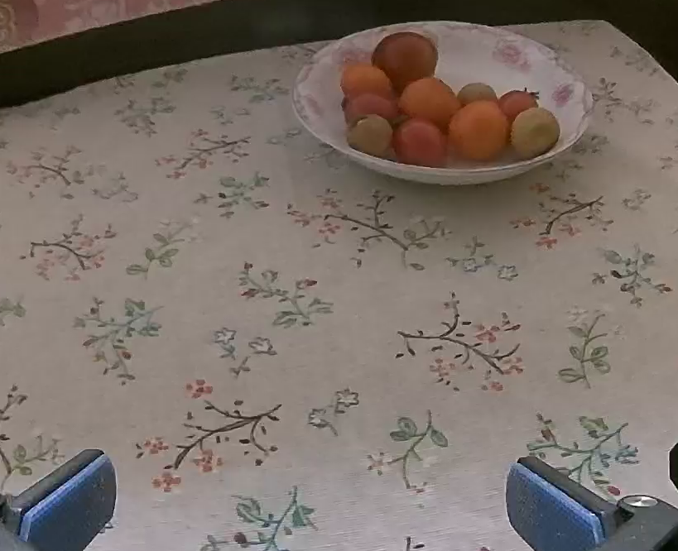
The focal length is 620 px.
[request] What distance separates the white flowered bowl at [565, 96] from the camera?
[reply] about 36.5 centimetres
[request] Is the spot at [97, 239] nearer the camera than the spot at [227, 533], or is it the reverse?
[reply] the spot at [227, 533]
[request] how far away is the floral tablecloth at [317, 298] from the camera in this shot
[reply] about 29.6 centimetres
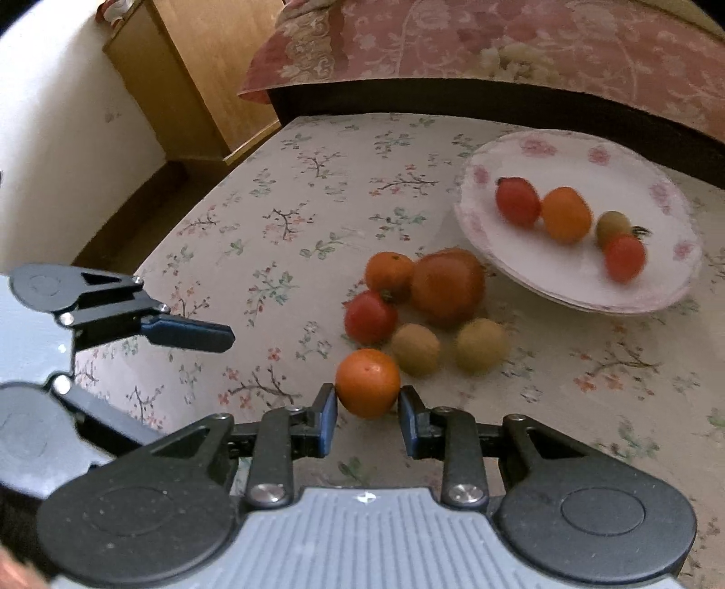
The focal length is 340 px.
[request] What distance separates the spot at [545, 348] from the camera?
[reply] about 17.0 centimetres
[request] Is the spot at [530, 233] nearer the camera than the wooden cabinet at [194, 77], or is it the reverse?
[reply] the spot at [530, 233]
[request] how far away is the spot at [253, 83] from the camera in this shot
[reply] about 37.9 centimetres
